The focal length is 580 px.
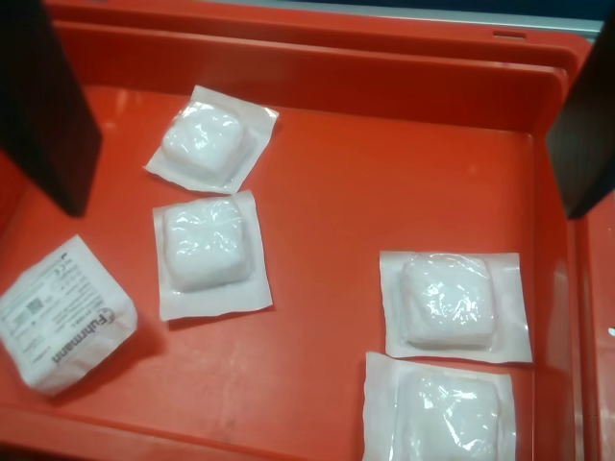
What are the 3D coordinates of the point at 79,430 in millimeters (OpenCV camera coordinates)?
(-102, 93, 265)

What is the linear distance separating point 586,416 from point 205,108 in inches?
11.89

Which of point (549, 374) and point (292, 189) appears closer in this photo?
point (549, 374)

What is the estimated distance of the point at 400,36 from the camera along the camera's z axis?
15.27 inches

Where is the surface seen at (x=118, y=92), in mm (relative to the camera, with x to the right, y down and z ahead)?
(-151, -105, 471)

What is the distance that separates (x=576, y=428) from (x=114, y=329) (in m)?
0.248

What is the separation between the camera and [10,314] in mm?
349

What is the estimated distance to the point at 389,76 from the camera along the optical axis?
0.413 m

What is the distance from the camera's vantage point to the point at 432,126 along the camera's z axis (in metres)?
0.441

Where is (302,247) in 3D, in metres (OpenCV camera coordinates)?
(-0.004, 0.015, 0.393)

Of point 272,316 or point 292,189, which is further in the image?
point 292,189

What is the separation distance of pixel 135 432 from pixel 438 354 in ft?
0.579

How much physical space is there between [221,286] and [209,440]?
9.2 cm

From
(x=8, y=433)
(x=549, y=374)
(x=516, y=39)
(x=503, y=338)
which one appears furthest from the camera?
(x=516, y=39)

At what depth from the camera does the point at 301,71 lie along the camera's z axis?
1.389ft

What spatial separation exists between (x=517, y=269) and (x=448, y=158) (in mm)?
98

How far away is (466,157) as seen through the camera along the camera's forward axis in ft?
1.396

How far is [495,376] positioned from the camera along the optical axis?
338 millimetres

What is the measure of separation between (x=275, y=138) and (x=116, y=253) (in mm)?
141

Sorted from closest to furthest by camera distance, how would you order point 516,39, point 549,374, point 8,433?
1. point 8,433
2. point 549,374
3. point 516,39

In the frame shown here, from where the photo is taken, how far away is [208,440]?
13.16 inches

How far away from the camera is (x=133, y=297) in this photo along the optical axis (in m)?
0.379

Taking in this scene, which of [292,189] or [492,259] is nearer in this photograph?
[492,259]
